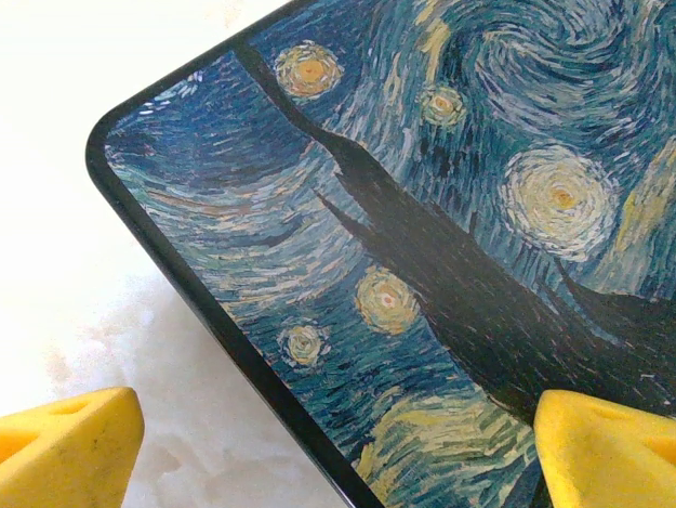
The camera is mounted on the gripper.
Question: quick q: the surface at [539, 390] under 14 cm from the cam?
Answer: yep

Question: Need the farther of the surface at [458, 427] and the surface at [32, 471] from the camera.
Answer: the surface at [458, 427]

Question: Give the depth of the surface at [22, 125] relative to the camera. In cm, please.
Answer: about 18.7 cm

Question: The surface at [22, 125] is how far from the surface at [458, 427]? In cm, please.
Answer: about 21.4 cm

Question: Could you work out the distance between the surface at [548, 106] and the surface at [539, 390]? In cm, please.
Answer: about 7.5 cm

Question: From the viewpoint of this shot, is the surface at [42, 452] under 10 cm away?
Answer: yep

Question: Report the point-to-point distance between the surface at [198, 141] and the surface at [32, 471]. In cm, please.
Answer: about 7.3 cm

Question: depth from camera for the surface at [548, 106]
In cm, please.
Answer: about 11.6 cm

